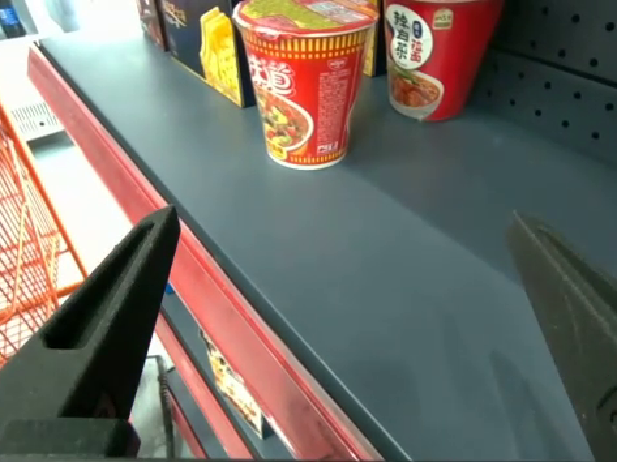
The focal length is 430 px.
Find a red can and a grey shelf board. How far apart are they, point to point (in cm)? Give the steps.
Red can: at (440, 30), depth ≈ 33.9 cm
Grey shelf board: at (356, 247), depth ≈ 28.3 cm
Offset across the image ≈ 18.6 cm
Depth offset = 33.9 - 28.3 = 5.6 cm
Straight-line distance = sqrt(offset across the image^2 + depth offset^2) = sqrt(18.6^2 + 5.6^2) = 19.4 cm
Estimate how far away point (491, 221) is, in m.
0.296
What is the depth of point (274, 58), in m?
0.284
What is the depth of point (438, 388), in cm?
21.4
